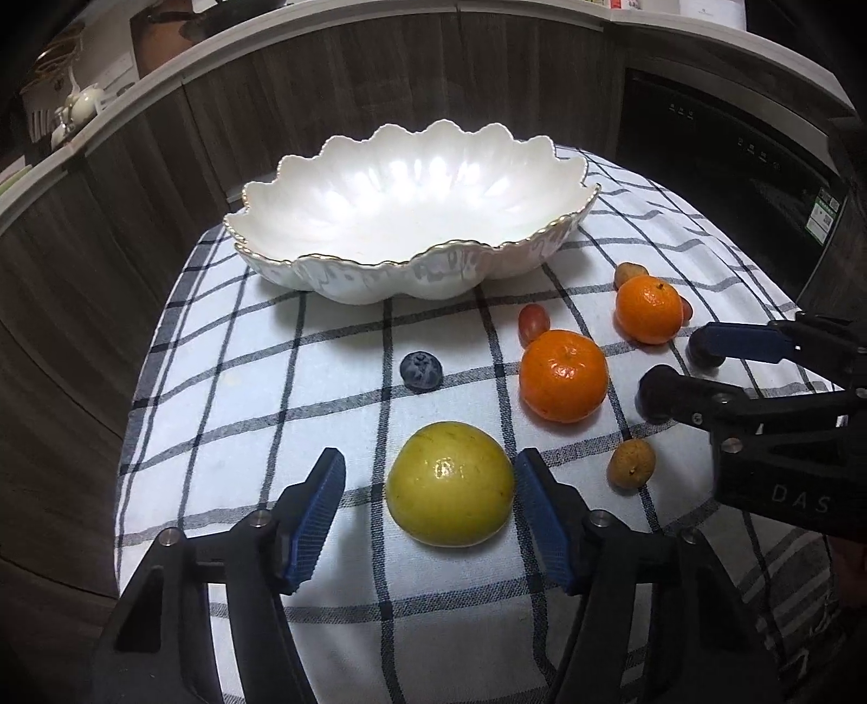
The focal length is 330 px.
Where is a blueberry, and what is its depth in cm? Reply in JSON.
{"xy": [421, 370], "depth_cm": 17.0}
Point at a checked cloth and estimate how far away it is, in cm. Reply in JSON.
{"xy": [260, 411], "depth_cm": 17.7}
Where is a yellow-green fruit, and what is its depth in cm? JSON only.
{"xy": [449, 483], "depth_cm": 9.9}
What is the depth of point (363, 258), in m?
0.244
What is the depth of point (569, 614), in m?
0.100
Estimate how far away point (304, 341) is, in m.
0.207
